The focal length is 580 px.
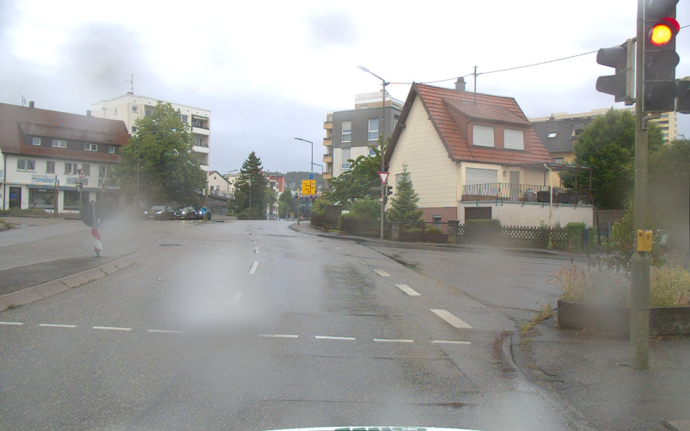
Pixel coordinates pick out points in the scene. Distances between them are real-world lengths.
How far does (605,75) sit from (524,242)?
22.5 metres

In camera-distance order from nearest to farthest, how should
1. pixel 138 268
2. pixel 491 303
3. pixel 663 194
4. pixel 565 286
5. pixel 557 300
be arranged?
pixel 565 286 < pixel 557 300 < pixel 491 303 < pixel 138 268 < pixel 663 194

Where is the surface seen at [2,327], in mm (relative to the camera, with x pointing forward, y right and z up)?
(7149, -4293, -1356)

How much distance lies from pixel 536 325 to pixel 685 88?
11.4 feet

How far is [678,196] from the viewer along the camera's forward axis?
28.6m

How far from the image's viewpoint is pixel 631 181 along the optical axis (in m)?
38.6

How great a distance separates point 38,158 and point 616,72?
7602 cm

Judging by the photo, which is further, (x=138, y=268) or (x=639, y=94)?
(x=138, y=268)

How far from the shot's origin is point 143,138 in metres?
72.4

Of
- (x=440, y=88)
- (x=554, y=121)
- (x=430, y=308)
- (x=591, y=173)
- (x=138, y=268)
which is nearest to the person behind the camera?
(x=430, y=308)

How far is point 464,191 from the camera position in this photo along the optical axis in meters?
32.7

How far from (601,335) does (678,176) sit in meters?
25.5

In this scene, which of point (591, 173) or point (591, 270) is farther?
point (591, 173)

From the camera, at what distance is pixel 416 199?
106 ft

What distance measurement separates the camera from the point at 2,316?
25.4 feet

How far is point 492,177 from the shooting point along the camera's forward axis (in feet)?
111

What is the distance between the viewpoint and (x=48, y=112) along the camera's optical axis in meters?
75.4

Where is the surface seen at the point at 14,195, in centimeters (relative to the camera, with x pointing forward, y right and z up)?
(6839, -3967, 180)

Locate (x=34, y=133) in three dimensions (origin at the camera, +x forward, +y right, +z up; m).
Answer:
(70.56, -38.40, 9.17)

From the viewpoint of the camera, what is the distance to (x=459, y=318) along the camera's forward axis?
8.59m

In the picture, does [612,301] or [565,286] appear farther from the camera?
[565,286]

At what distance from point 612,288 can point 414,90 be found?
2959 cm

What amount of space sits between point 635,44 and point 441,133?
28.0 meters
